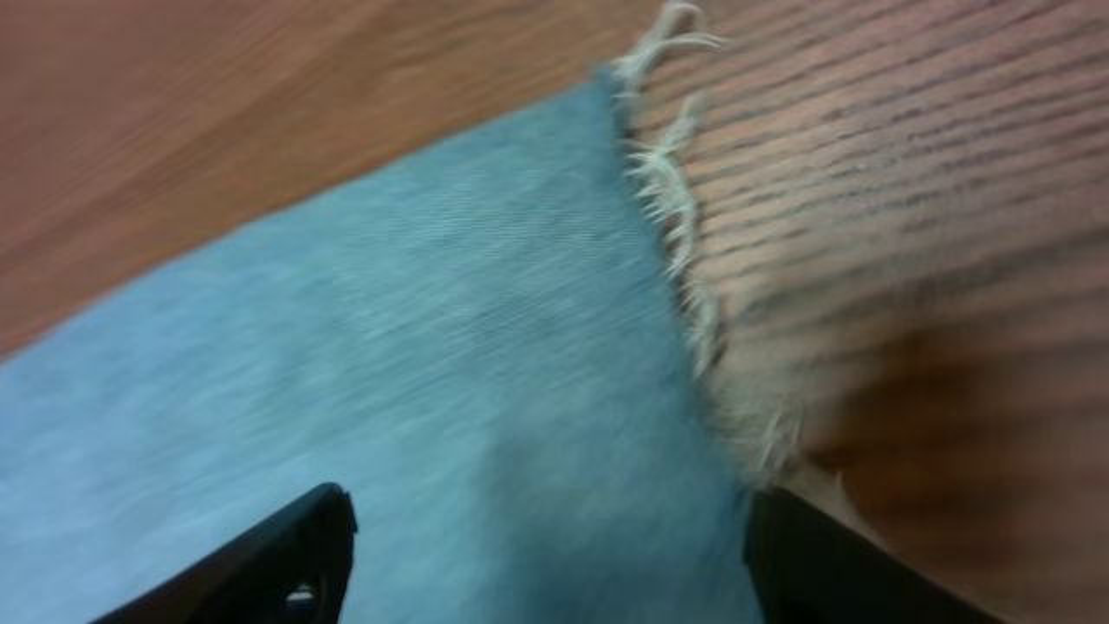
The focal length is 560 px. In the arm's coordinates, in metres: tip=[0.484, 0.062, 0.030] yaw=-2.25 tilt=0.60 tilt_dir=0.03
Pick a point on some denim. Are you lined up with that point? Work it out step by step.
Denim: at (409, 345)
Spot straight below the gripper: (616, 463)
Offset right in the picture ~ -0.059 m
Offset up in the picture ~ 0.026 m
Picture right, in the arm's axes = (cos(yaw), sin(yaw)) = (cos(-2.25), sin(-2.25)) = (-0.628, -0.778)
Picture up, in the arm's axes = (-sin(yaw), cos(yaw)) = (0.778, -0.628)
Move = offset right * picture right + offset up * picture up = -0.059 * (-0.628, -0.778) + 0.026 * (0.778, -0.628) = (0.057, 0.030) m
Goal = tip + move = (0.484, 0.062) + (0.057, 0.030) = (0.541, 0.092) m
Length of the move = sqrt(0.057**2 + 0.030**2) = 0.064 m
Lined up (within 0.02 m)? 0.064 >= 0.02, so no
